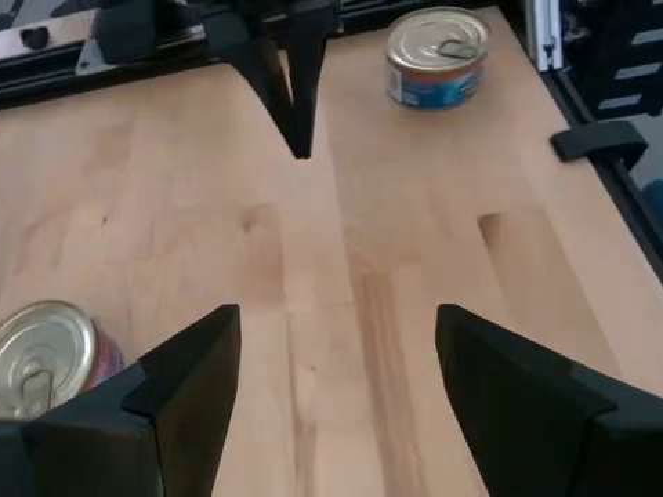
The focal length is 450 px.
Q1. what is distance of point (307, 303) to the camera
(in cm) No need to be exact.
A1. 30 centimeters

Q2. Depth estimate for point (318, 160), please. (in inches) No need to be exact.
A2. 15 inches

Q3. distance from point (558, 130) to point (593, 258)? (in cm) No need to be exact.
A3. 12 centimeters

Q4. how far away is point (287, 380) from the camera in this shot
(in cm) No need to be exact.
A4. 28 centimeters

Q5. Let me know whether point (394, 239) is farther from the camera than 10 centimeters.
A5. Yes

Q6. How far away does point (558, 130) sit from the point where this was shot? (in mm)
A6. 364 millimeters

